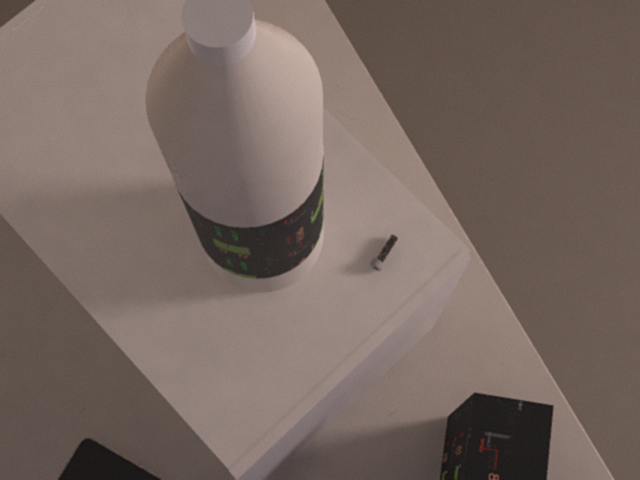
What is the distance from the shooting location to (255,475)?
724mm

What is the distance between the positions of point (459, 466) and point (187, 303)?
0.844ft

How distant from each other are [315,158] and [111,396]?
489 millimetres

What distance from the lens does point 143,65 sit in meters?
0.738

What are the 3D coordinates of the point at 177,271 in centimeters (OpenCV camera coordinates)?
(-10.2, 2.3, 69.1)

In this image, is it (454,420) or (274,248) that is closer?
(274,248)

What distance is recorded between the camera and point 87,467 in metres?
0.885

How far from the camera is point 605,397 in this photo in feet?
5.684

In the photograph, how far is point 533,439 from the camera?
2.400ft

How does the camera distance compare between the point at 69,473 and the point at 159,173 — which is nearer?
the point at 159,173

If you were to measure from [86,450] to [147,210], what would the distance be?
0.980 feet

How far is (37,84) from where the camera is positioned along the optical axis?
734 mm

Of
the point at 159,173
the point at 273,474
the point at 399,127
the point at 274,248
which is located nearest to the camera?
the point at 274,248

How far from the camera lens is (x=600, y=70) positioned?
1918 millimetres

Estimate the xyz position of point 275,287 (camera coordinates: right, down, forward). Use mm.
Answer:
(-31, 33, 677)

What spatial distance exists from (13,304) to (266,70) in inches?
23.36

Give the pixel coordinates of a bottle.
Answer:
(243, 142)

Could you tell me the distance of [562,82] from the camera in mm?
1911
